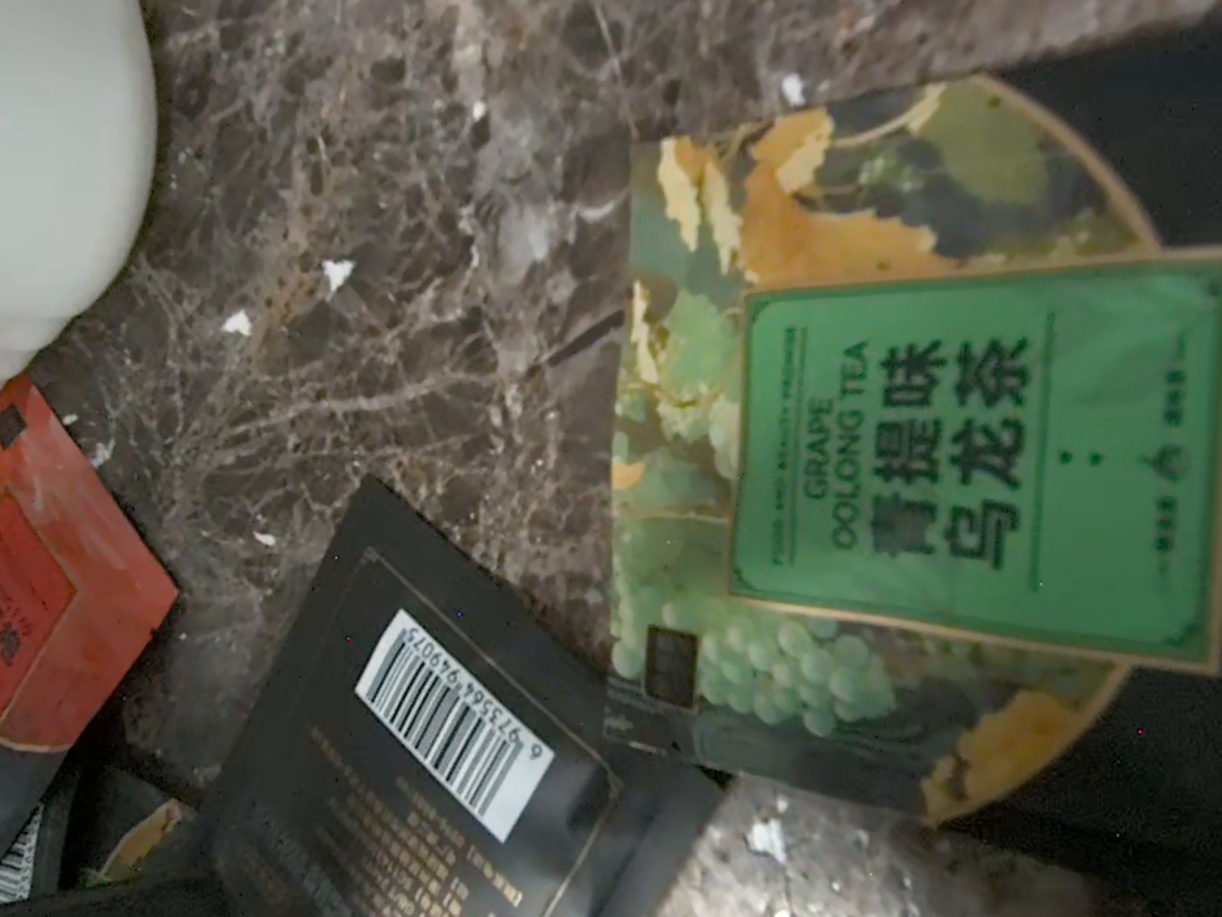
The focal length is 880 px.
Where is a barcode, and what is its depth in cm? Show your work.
Location: (486, 759)
Endpoints: (373, 650), (529, 800)
Span in pixels = sqrt((529 - 373)^2 + (800 - 650)^2) = 216 px
Actual span: about 3.7 cm
Depth = focal length * actual span / span in pixels = 880 * 3.7 / 216 = 15.1 cm
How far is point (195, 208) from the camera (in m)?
0.18
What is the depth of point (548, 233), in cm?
13.5
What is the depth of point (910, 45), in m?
0.10
